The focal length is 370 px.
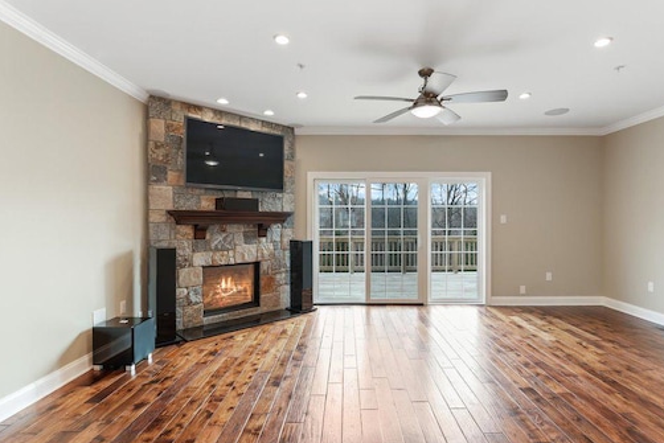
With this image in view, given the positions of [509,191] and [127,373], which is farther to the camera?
[509,191]

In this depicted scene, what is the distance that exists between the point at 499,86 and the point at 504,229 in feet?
8.34

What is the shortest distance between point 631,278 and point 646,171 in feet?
4.95

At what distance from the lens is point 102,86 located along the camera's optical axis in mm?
3574

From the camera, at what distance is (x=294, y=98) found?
14.2 ft

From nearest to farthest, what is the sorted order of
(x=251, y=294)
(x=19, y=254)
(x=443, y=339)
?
(x=19, y=254) → (x=443, y=339) → (x=251, y=294)

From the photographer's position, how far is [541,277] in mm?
5642

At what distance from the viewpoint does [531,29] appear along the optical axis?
273cm

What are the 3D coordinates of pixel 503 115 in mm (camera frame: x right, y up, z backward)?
(2352, 1445, -4976)

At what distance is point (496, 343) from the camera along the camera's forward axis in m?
3.87

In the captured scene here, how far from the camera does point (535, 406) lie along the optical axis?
2.49 metres

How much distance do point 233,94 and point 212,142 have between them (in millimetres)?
695

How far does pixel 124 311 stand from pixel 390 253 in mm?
3656

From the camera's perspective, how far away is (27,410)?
8.48 feet

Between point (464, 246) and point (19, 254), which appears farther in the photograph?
point (464, 246)

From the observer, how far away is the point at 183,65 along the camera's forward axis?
11.4 ft

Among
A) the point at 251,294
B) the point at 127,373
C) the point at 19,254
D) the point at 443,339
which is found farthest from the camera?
the point at 251,294

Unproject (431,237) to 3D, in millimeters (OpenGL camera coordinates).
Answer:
(1604, -258, -5804)

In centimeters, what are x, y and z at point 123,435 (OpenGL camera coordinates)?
(-126, -130, -224)

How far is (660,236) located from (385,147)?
3844mm

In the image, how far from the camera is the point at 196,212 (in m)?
4.32

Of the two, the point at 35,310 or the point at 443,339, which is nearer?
the point at 35,310

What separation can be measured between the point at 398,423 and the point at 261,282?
10.6 ft
